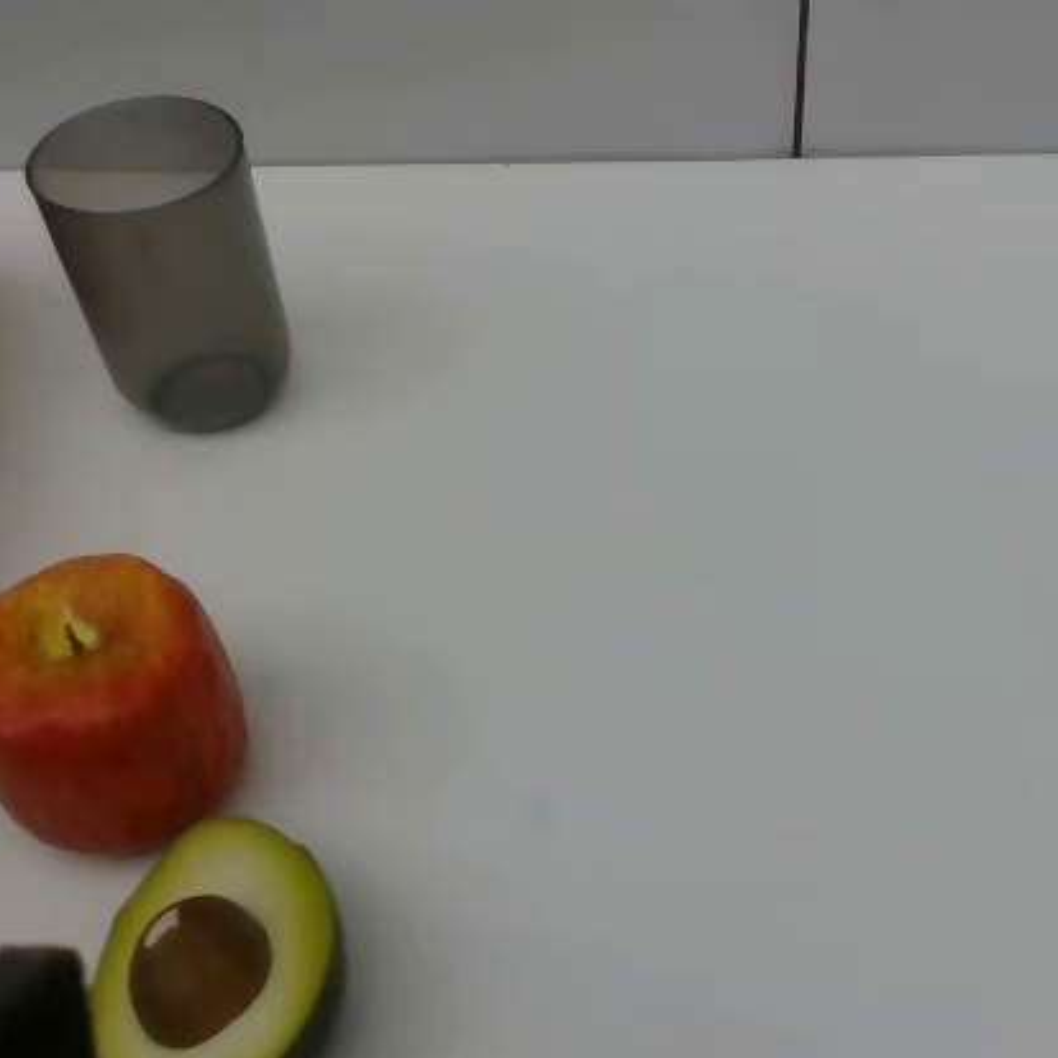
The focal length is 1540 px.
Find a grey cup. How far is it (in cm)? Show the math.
Location: (157, 257)
Opposite edges: (111, 103), (246, 421)
Apparent size = sqrt((246 - 111)^2 + (421 - 103)^2) = 345 px
True size ≈ 11.7 cm
Depth = focal length * true size / apparent size = 1540 * 11.7 / 345 = 52.2 cm
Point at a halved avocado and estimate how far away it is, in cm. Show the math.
Location: (216, 964)
Opposite edges: (110, 928), (328, 1019)
Apparent size = sqrt((328 - 110)^2 + (1019 - 928)^2) = 236 px
True size ≈ 6.2 cm
Depth = focal length * true size / apparent size = 1540 * 6.2 / 236 = 40.5 cm
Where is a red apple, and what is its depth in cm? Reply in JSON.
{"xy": [98, 698], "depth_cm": 40.1}
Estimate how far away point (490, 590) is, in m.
0.519
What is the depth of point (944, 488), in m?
0.549
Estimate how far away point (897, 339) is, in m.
0.609
